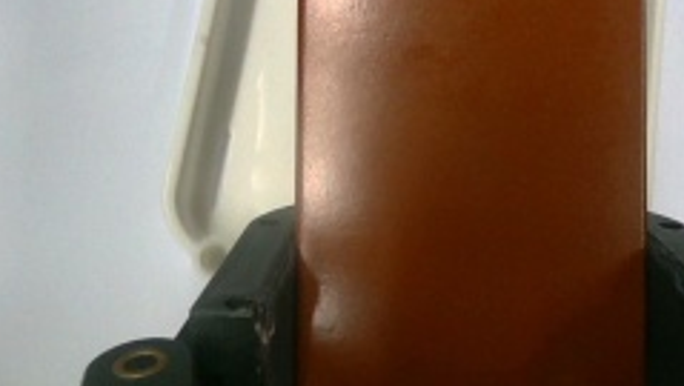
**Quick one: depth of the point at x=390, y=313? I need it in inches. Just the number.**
3.2

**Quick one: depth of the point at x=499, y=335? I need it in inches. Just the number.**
3.1

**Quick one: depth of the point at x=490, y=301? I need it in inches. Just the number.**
3.1

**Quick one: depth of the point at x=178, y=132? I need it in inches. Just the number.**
9.7

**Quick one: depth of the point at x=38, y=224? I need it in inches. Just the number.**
10.6

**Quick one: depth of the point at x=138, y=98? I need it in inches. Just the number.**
11.2

